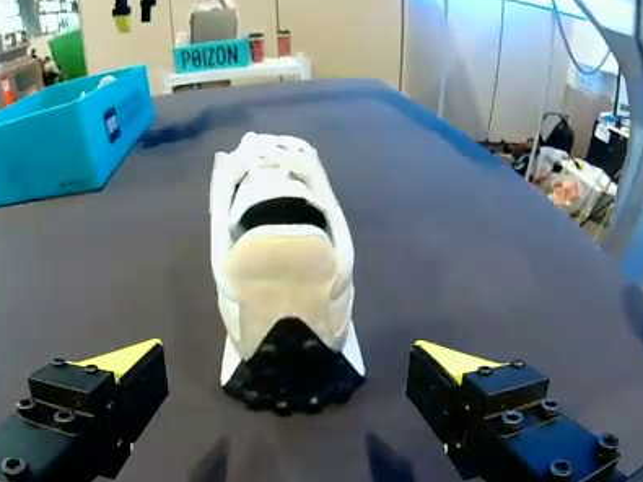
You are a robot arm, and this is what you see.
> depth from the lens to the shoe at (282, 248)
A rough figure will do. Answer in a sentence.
The distance from the camera to the shoe at (282, 248) is 15 cm.
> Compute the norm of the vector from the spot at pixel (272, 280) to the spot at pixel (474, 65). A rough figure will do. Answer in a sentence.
The real-world distance between the spot at pixel (272, 280) and the spot at pixel (474, 65) is approximately 256 cm.
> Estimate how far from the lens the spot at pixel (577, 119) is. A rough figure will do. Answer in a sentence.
The camera's distance to the spot at pixel (577, 119) comes out to 213 cm.
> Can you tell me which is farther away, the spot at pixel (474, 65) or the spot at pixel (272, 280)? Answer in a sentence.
From the camera's viewpoint, the farther of the spot at pixel (474, 65) and the spot at pixel (272, 280) is the spot at pixel (474, 65).
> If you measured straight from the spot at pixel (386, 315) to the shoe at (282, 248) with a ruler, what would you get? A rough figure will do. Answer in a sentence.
Going straight from the spot at pixel (386, 315) to the shoe at (282, 248) covers 15 cm.
